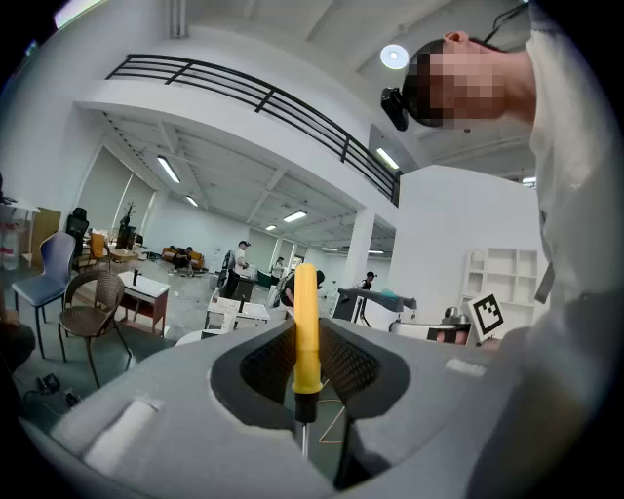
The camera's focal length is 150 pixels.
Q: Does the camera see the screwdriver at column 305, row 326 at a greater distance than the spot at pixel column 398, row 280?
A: no
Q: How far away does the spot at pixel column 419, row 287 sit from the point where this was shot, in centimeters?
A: 209.6 cm
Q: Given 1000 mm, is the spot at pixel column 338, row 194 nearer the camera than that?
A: no
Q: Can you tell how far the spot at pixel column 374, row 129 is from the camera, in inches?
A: 119.7 in
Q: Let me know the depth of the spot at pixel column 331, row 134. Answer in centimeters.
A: 224.1 cm
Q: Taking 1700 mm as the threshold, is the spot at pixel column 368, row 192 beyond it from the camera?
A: yes
